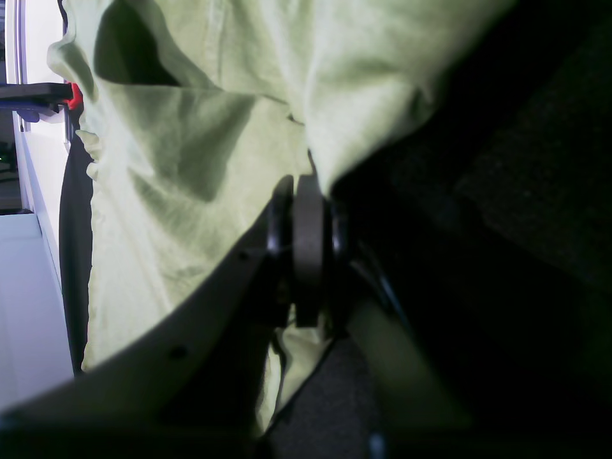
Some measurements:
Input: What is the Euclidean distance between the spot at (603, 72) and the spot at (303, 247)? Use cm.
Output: Straight line: 7.8cm.
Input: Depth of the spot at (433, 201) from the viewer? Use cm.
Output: Estimated at 10.0cm.
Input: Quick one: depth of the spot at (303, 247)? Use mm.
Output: Looks like 92mm.
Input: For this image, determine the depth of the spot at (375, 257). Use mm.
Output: Roughly 82mm from the viewpoint.
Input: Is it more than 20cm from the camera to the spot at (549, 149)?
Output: no
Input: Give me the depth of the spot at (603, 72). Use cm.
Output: Estimated at 7.3cm.
